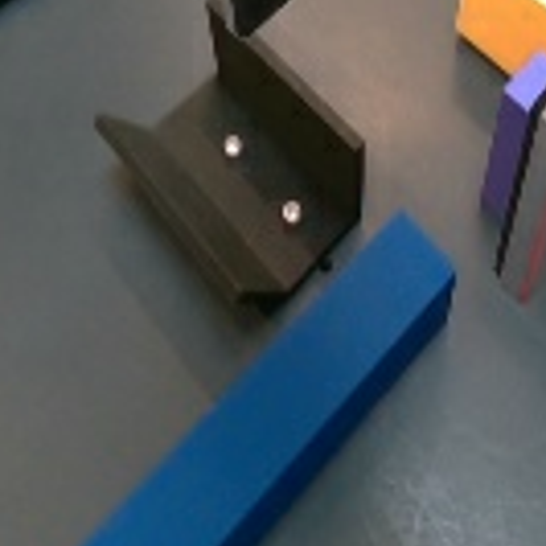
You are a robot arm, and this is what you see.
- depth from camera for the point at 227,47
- 36.9 centimeters
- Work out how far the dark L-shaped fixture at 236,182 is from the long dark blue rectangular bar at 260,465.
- 14.1 centimeters
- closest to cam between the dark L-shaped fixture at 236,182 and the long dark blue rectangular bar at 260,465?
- the long dark blue rectangular bar
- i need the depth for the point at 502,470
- 29.0 centimeters
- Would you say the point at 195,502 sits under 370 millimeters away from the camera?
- yes
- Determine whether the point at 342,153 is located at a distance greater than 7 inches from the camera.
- yes
